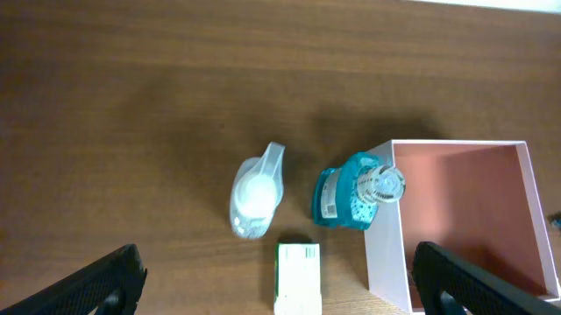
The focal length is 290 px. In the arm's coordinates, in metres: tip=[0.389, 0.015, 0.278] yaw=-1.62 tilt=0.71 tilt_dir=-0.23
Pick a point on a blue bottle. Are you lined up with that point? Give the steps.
Blue bottle: pixel (359, 185)
Spot straight below the gripper: (250, 237)
Error right in the image ≈ 0.094 m
Error up in the image ≈ 0.049 m
Image right, in the arm's axes = (cos(yaw), sin(yaw)) = (cos(-1.62), sin(-1.62)) = (-0.049, -0.999)
Image up, in the arm's axes = (-sin(yaw), cos(yaw)) = (0.999, -0.049)
Move = error right × image right + error up × image up = 0.094 × (-0.049, -0.999) + 0.049 × (0.999, -0.049) = (0.044, -0.096) m
Target = tip + move = (0.389, 0.015) + (0.044, -0.096) = (0.433, -0.081) m
Distance to move = √(0.044² + (-0.096)²) = 0.106 m
Lined up (within 0.02 m)? 0.106 ≥ 0.02, so no
